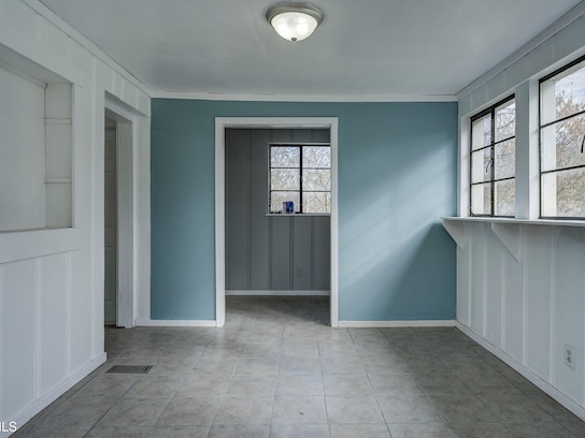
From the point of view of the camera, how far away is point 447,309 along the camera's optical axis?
4.03 metres

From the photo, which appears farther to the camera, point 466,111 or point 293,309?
point 293,309

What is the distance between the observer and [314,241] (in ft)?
18.5

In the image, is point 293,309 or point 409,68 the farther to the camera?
point 293,309

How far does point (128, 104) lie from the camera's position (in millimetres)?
3531

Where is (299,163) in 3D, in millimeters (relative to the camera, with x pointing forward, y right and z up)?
(5654, 112, 842)

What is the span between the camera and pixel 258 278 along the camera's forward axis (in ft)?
18.7

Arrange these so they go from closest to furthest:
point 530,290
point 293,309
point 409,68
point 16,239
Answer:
point 16,239 → point 530,290 → point 409,68 → point 293,309

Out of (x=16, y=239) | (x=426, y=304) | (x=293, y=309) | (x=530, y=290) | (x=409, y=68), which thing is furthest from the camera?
(x=293, y=309)

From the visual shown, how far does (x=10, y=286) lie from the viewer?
210 centimetres

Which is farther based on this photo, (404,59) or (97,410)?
(404,59)

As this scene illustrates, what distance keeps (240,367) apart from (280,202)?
10.1 feet

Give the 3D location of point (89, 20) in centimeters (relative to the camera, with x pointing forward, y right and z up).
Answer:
(253, -135, 133)

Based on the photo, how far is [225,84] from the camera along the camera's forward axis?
3.71m

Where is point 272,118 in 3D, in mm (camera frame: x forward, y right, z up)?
(4035, -211, 1089)

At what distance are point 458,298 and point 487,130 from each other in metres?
1.78

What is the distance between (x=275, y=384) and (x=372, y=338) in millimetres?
1341

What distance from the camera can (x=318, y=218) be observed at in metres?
5.65

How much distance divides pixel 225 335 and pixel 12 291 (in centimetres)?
204

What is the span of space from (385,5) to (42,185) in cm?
258

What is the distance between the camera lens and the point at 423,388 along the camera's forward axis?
259 cm

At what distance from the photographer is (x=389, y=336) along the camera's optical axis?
3.71m

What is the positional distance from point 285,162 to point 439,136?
2.38 m
